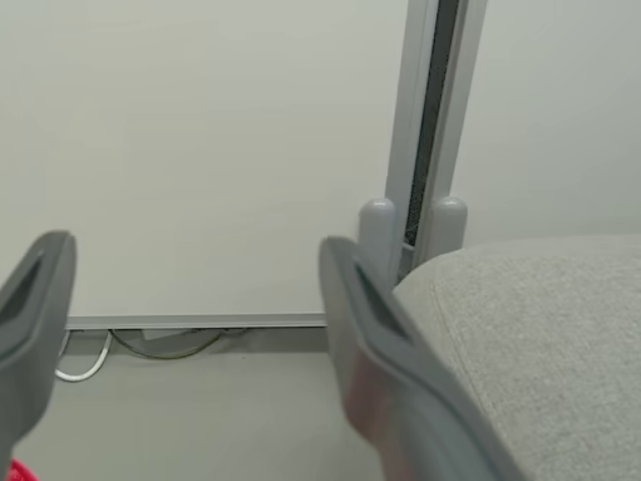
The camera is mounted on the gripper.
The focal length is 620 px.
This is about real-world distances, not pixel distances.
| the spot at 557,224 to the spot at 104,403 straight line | 58.8 centimeters. |
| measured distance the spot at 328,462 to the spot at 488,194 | 35.5 centimeters. |
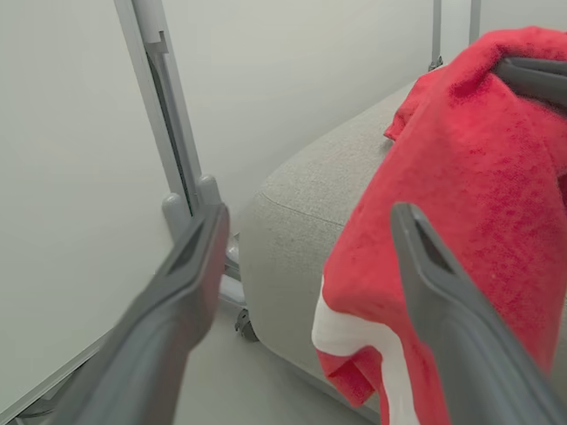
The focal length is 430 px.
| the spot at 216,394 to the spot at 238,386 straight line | 3.5 centimeters. |
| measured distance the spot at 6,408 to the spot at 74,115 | 42.4 centimeters. |
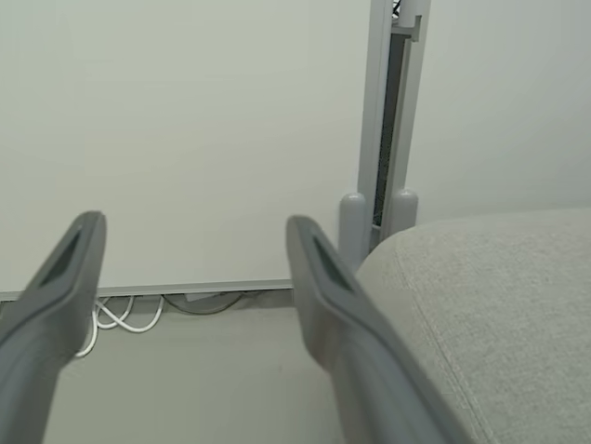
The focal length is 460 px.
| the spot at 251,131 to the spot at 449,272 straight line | 38.2 centimeters. |
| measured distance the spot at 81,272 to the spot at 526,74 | 75.1 centimeters. |
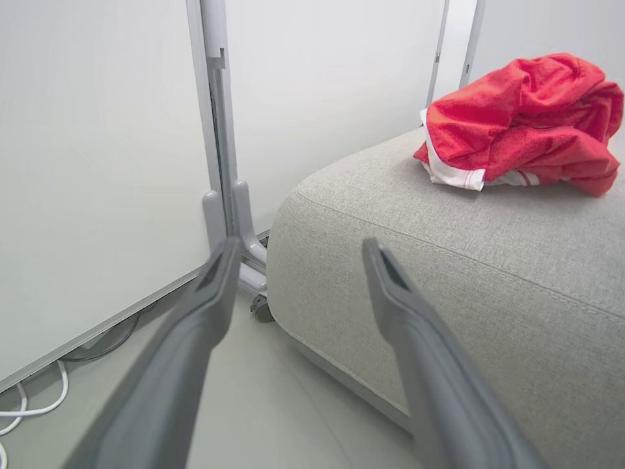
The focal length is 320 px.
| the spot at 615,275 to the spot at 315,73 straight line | 72.1 centimeters. |
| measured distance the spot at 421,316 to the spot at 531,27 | 142.5 centimeters. |
